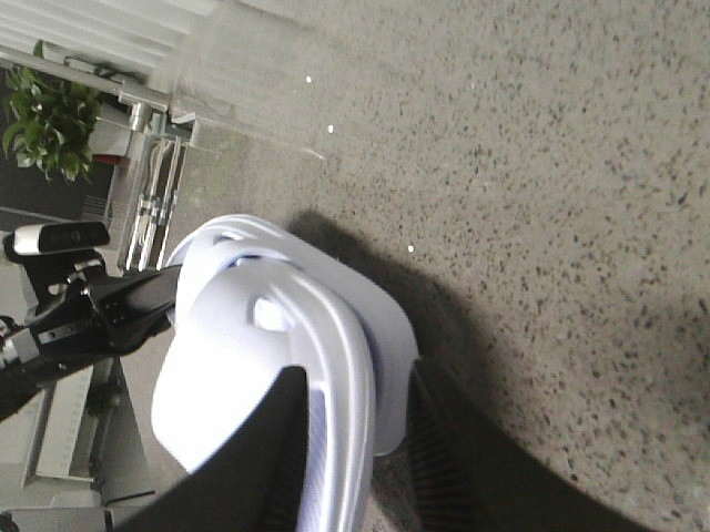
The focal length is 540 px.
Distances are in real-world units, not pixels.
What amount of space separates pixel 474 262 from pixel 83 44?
4.798 feet

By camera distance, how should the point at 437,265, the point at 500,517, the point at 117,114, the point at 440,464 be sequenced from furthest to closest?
the point at 117,114, the point at 437,265, the point at 440,464, the point at 500,517

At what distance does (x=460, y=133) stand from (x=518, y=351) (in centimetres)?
11.1

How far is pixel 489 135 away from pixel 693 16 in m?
0.088

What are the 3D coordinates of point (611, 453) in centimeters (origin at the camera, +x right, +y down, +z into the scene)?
(7.6, 6.0, 16.4)

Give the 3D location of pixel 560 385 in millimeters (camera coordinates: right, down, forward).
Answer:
(68, 44, 184)

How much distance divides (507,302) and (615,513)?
0.153 m

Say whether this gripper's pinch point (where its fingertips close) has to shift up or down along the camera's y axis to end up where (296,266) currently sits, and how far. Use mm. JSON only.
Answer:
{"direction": "up", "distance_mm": 26}

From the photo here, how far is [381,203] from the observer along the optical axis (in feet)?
1.015

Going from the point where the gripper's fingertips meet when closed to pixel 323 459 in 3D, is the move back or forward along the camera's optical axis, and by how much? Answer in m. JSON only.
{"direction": "forward", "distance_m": 0.055}

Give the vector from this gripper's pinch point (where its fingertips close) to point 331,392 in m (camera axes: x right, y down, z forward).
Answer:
(-0.010, 0.013, 0.060)

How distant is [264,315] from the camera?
0.733ft

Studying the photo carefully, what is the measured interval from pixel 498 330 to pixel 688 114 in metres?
0.097

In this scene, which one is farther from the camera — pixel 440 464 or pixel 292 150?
pixel 292 150

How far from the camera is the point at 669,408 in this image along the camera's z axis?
0.502 ft

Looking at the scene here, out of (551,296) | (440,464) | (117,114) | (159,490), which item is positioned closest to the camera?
(440,464)

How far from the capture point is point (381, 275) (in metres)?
0.294

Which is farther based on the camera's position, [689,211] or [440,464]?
[689,211]

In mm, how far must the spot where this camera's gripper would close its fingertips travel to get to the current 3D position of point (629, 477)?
94

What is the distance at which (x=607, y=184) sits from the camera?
18.5cm

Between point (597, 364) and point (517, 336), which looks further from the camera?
point (517, 336)

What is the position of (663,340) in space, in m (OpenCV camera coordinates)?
(0.088, 0.025, 0.158)

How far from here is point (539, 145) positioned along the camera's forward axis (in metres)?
0.215

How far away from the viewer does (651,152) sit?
173 millimetres

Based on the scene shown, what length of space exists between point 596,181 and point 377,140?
16.3cm

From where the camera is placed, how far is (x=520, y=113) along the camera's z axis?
0.228 meters

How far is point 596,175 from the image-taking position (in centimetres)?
18.9
